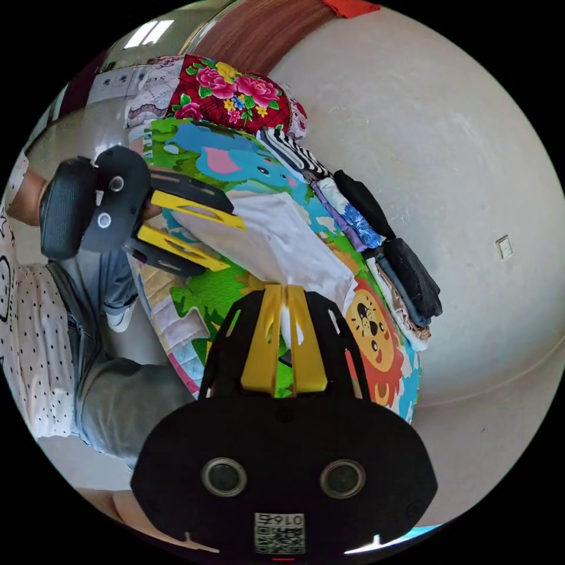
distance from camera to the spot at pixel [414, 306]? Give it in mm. 550 millimeters
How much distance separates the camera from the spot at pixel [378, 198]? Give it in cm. 80.4 centimeters
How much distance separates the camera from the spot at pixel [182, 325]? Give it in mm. 209 millimeters
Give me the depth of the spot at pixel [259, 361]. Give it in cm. 6.7 centimeters
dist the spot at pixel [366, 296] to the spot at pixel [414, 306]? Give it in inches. 10.3 inches
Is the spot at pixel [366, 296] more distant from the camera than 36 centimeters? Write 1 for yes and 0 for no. 1
